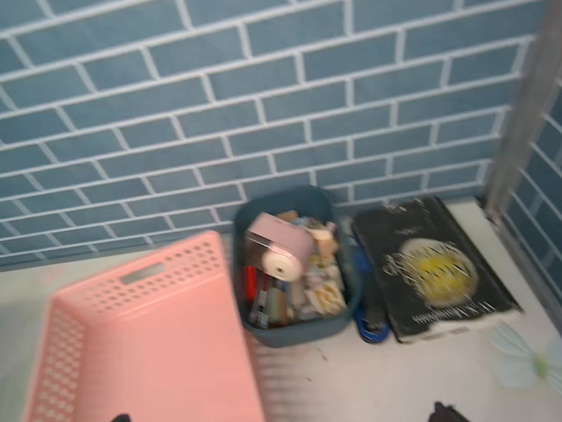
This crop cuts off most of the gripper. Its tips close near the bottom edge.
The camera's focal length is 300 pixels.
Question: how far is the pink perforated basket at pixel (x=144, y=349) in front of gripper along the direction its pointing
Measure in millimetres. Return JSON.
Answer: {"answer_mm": 275}

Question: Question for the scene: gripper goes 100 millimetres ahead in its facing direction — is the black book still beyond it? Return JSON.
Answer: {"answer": true}

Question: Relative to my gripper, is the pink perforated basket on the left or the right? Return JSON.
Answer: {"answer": "left"}

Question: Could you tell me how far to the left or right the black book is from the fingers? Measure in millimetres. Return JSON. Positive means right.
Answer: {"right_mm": 222}

